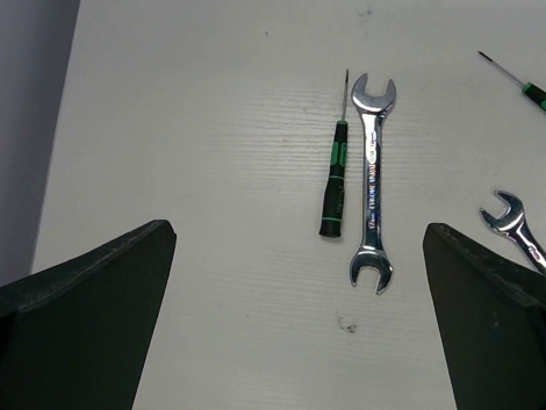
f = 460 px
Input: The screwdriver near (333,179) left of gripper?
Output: nope
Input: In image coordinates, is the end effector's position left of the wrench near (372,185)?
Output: yep
